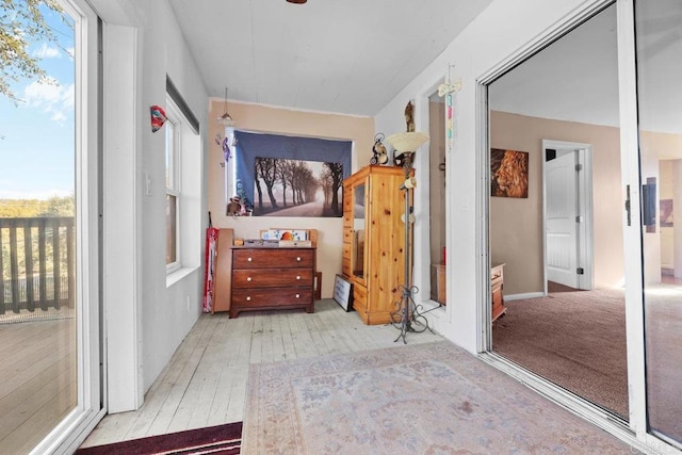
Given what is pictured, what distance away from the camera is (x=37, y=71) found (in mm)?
1074

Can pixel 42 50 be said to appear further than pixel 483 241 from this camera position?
No

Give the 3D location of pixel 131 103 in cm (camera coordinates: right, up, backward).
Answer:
(-106, 63, -143)

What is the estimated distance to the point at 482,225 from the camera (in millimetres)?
2113

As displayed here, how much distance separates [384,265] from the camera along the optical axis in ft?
9.55

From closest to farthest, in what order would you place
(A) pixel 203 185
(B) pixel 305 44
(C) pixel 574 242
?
(B) pixel 305 44, (A) pixel 203 185, (C) pixel 574 242

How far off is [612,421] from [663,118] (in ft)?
4.64

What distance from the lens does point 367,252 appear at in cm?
290

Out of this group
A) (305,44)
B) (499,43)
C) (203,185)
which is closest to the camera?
(499,43)

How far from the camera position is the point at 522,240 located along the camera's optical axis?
3746mm

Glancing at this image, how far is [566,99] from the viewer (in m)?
3.34

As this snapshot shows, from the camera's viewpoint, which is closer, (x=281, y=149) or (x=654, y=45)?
(x=654, y=45)

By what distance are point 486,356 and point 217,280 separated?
270cm

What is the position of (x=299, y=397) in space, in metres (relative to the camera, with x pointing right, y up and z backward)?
(-0.23, -0.96, -1.58)

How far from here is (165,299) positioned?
1.94 metres

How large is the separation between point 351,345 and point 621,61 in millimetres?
2354

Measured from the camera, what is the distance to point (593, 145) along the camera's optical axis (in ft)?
13.6

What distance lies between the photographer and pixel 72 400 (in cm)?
130

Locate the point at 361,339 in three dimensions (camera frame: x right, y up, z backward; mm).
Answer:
(182, -980, -2463)

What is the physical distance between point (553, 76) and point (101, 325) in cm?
415

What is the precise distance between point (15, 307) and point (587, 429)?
7.97 feet

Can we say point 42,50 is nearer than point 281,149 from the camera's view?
Yes

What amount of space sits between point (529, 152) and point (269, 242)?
3636mm
